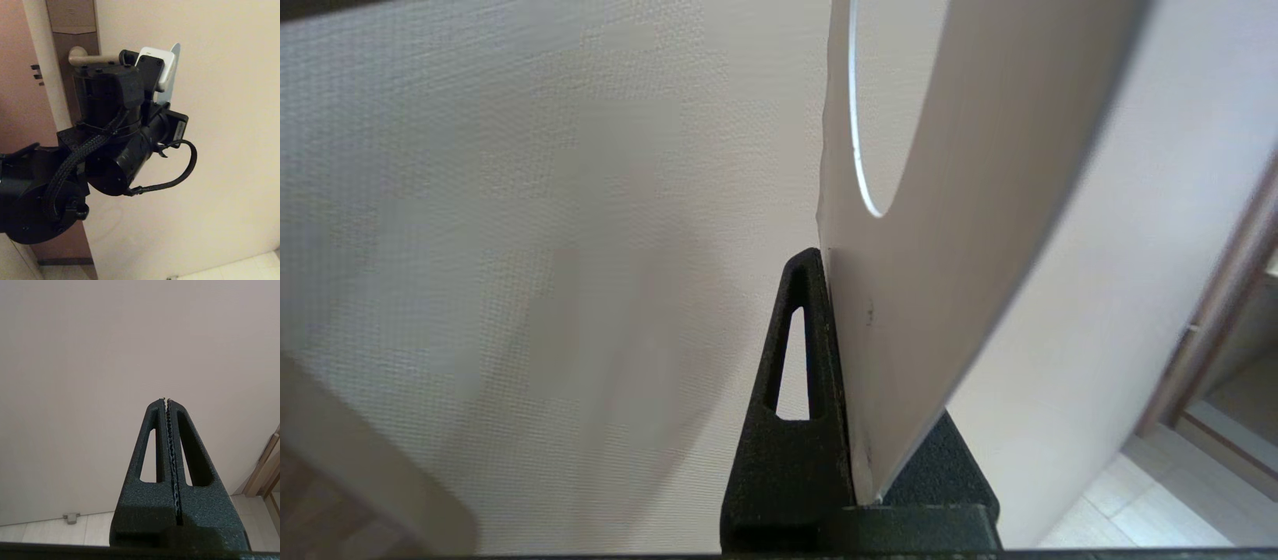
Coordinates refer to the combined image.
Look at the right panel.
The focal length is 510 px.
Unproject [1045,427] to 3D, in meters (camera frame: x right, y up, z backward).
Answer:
(0.355, -0.192, -0.694)

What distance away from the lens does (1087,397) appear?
0.734 m

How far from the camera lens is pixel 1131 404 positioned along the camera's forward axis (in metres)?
0.897

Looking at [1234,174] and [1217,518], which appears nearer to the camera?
[1234,174]

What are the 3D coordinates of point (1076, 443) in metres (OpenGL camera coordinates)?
(0.469, -0.248, -0.813)

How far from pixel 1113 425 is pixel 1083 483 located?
0.485ft

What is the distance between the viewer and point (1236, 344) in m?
0.876

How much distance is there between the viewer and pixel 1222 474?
3.058 ft

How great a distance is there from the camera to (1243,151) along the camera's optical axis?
24.07 inches

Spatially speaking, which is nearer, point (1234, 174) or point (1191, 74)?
point (1191, 74)

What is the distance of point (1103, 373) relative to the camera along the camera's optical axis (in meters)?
0.730

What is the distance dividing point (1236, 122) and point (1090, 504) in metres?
0.720

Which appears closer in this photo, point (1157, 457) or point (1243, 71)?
point (1243, 71)

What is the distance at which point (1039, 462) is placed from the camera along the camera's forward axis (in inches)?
29.54

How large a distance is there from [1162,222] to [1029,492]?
0.452 m

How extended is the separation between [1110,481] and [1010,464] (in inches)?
18.39

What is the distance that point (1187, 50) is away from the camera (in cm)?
43.8
